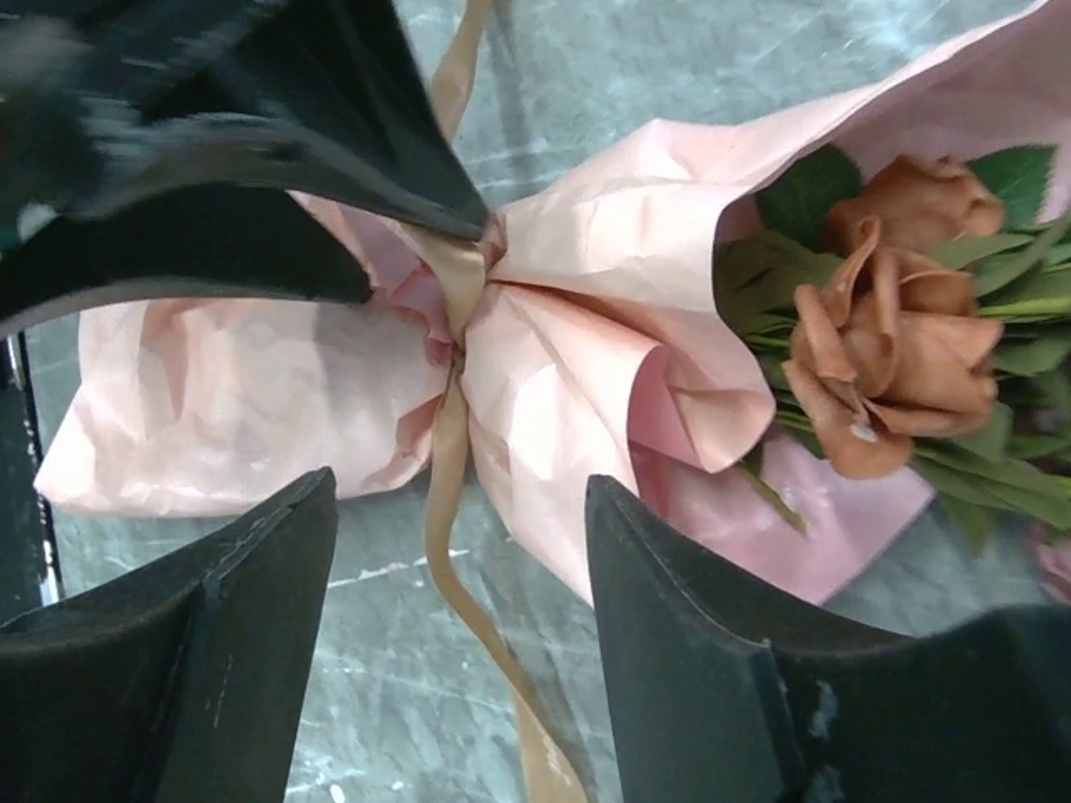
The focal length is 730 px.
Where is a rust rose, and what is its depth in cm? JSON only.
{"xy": [887, 372], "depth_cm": 15.5}
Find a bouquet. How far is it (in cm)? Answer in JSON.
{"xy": [922, 308], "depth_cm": 16.6}
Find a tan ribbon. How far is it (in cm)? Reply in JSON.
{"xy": [454, 260], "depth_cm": 21.8}
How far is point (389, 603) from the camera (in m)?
0.299
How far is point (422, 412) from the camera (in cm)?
23.9
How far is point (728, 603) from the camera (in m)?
0.081
